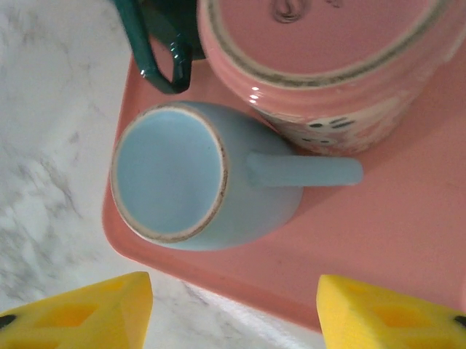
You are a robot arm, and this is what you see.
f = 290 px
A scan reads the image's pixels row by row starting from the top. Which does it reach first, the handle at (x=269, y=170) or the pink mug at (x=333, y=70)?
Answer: The pink mug
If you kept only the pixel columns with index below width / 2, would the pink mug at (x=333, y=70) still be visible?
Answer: No
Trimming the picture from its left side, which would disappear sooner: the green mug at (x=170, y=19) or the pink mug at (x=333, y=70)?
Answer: The green mug
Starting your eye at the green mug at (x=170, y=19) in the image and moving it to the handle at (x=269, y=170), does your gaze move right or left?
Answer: Right
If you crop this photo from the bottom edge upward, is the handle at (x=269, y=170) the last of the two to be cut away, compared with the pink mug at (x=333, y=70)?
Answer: No
